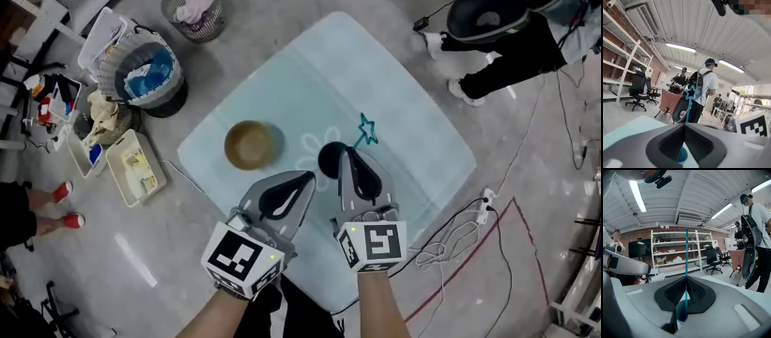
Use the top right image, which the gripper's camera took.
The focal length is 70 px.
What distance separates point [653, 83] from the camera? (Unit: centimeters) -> I'd estimate 434.3 cm.
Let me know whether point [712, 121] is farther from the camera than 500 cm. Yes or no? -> No.
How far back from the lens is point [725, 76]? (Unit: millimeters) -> Maybe 4247 mm.
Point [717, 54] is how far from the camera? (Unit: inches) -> Maybe 105.1 in.
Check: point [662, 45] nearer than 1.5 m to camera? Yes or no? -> No.
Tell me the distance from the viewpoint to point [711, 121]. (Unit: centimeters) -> Approximately 290.2 cm.
